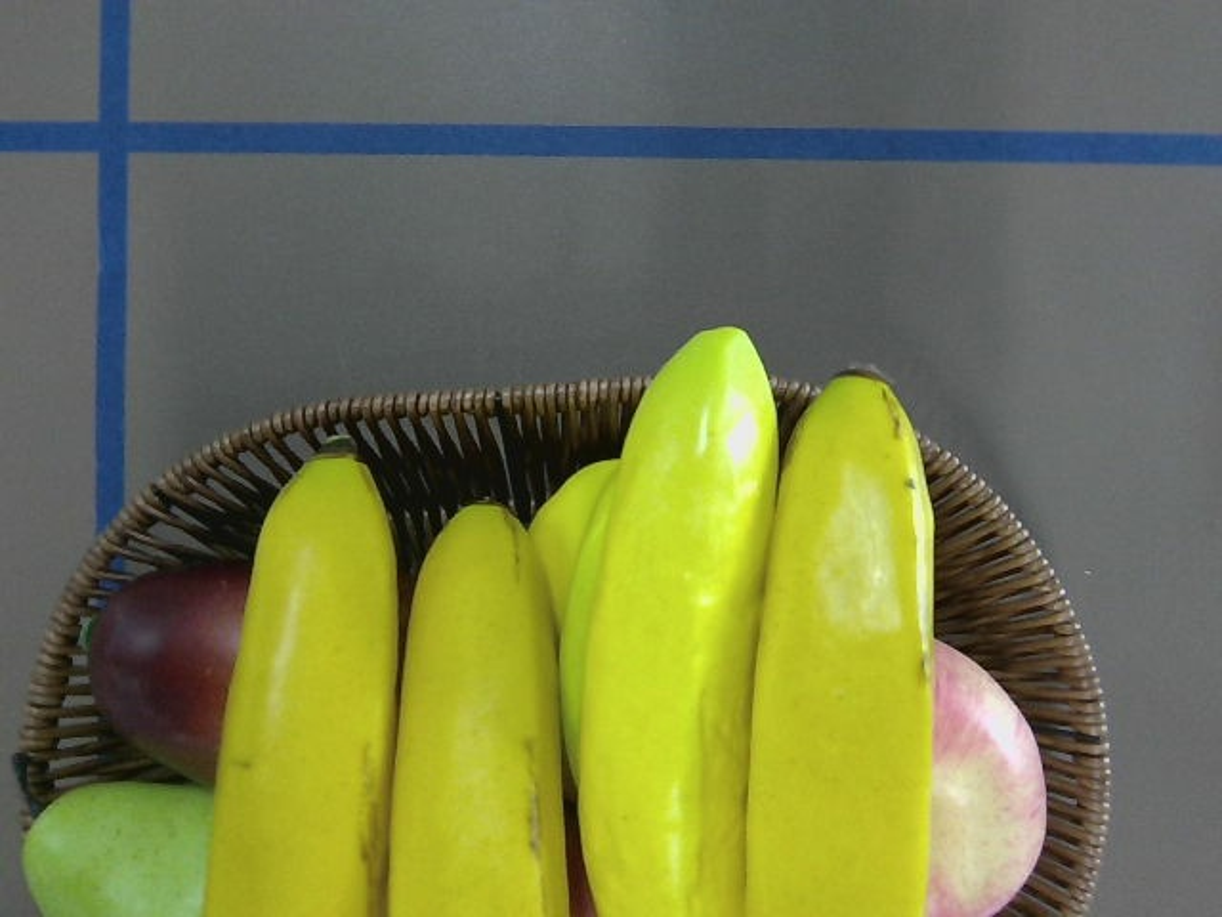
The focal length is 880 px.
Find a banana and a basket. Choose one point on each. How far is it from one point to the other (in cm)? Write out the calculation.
Banana: at (842, 717), depth ≈ 18.5 cm
Basket: at (443, 449), depth ≈ 26.7 cm
Offset across the image ≈ 11.4 cm
Depth offset = 26.7 - 18.5 = 8.2 cm
Distance = √(offset across the image² + depth offset²) = √(11.4² + 8.2²) = 14.0 cm
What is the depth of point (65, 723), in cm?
27.1
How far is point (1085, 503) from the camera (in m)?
0.292
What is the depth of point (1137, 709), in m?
0.293
